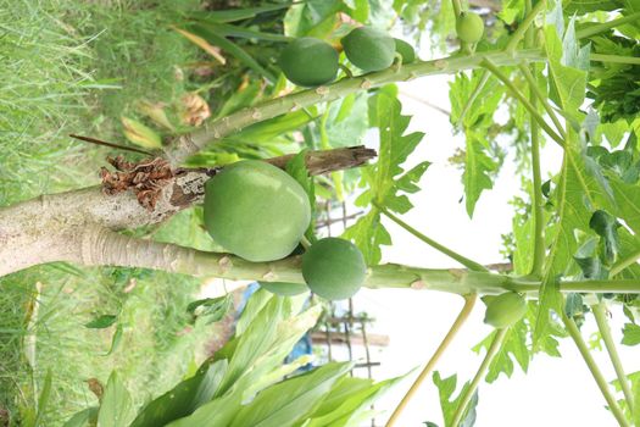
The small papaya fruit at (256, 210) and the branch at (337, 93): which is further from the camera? The more distant is the branch.
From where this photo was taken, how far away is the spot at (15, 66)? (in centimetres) Around 187.6 cm.
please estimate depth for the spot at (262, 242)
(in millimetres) Somewhere near 1295 mm.
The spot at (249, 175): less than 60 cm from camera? No
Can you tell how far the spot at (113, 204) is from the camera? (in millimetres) Roughly 1369 mm.
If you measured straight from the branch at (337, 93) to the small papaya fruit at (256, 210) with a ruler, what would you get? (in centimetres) Roughly 30.4 cm in a straight line.
